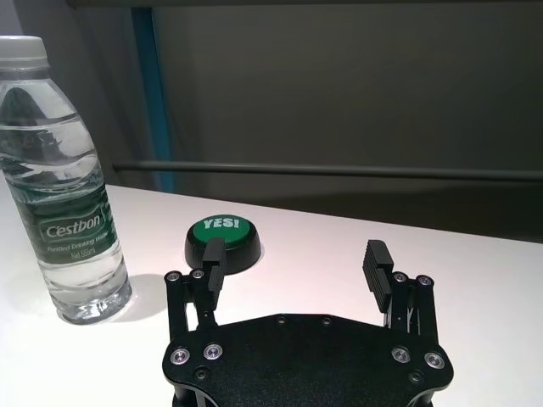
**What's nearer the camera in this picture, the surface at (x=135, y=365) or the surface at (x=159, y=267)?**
The surface at (x=135, y=365)

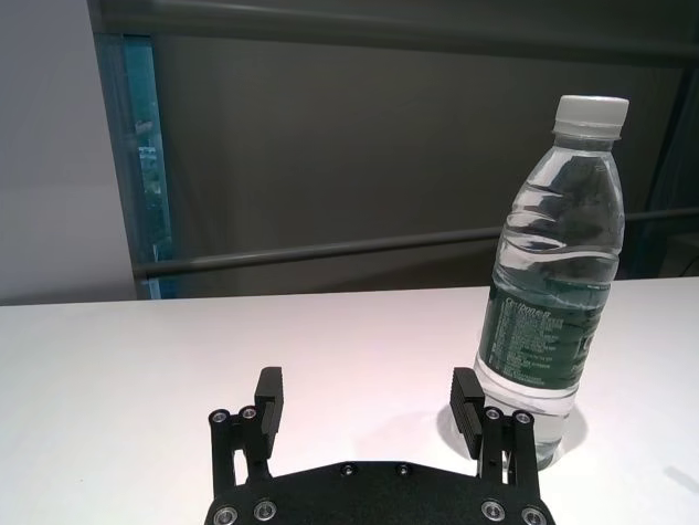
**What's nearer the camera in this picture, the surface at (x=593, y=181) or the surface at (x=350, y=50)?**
The surface at (x=593, y=181)

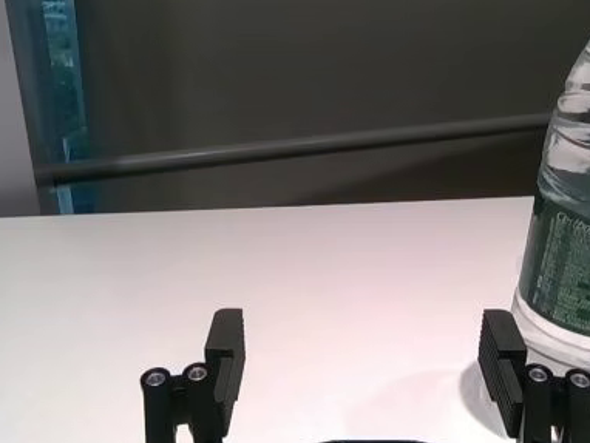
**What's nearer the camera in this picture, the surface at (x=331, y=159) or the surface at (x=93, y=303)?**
The surface at (x=93, y=303)

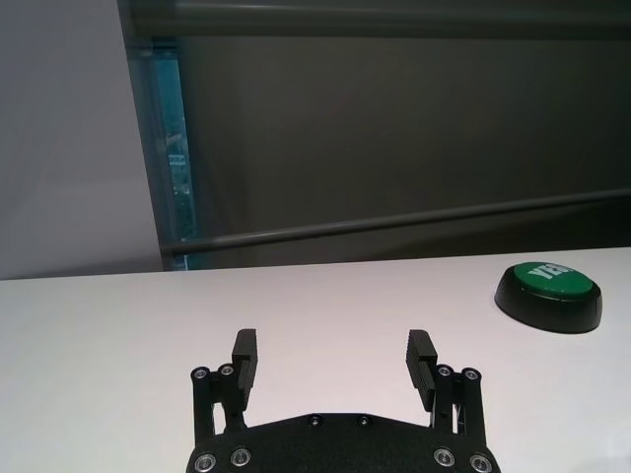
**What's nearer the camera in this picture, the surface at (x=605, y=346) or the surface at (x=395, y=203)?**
The surface at (x=605, y=346)

